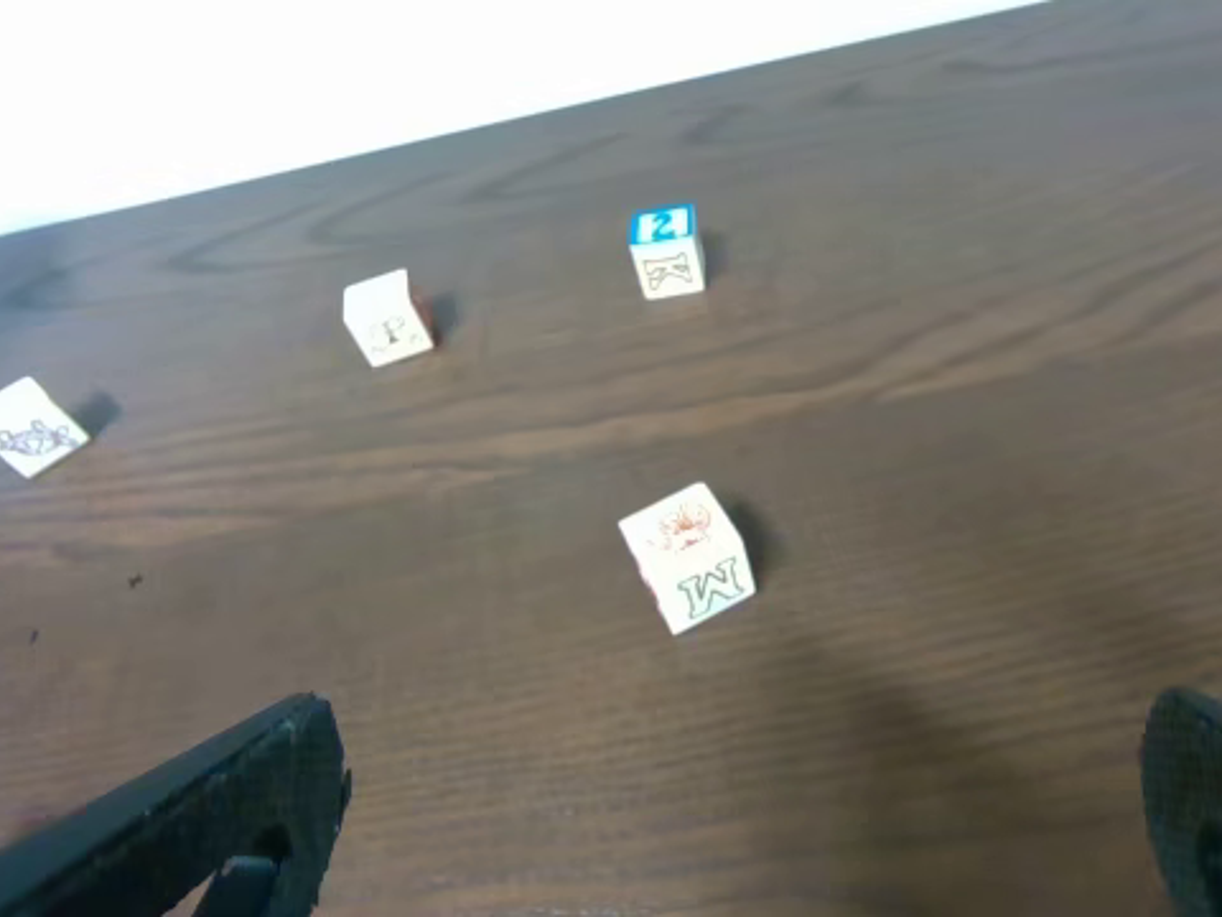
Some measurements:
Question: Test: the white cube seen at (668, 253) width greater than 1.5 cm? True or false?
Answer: true

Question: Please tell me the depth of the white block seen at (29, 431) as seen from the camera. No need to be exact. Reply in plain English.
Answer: Close to 37 cm.

